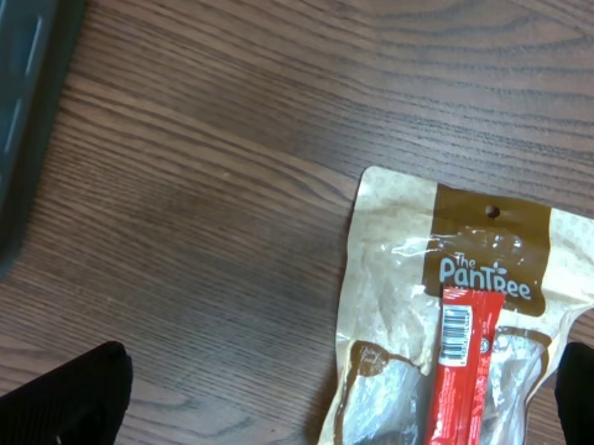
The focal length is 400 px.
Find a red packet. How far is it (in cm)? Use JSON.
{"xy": [473, 307], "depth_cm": 21.3}
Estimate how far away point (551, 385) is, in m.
0.089
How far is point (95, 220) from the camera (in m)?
0.233
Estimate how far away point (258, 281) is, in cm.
24.0
